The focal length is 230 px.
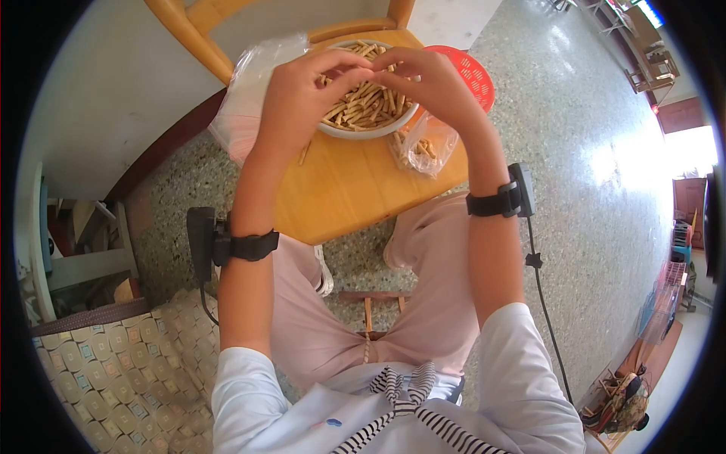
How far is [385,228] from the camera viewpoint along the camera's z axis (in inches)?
31.88

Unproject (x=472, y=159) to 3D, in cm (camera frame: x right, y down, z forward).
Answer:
(11.2, -7.0, 22.6)

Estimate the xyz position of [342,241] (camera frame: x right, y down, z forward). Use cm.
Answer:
(-9.3, 5.5, 80.0)

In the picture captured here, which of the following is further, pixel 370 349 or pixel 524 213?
pixel 370 349

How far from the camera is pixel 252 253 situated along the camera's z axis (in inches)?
8.27

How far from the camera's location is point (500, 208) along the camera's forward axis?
22.3cm

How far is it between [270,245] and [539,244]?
1042 millimetres

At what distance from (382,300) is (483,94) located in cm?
70.7

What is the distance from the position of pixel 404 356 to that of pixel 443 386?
10.5 cm

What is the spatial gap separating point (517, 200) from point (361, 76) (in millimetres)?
226

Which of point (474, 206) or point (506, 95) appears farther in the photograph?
point (506, 95)

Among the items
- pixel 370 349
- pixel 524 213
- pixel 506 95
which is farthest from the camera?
pixel 506 95

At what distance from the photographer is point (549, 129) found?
0.844 metres

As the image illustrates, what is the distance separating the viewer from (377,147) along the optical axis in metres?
0.372

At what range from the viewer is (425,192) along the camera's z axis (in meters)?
0.377

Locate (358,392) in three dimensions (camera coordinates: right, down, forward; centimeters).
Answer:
(-1.8, 28.4, 32.2)

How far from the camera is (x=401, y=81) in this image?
0.209 meters

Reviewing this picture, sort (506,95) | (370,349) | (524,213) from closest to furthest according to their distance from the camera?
(524,213) < (370,349) < (506,95)

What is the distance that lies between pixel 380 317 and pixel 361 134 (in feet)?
2.269

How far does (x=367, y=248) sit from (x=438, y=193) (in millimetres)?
456

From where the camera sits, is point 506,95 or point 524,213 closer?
point 524,213

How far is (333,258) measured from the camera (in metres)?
0.804

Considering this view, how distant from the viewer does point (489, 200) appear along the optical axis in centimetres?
23.1
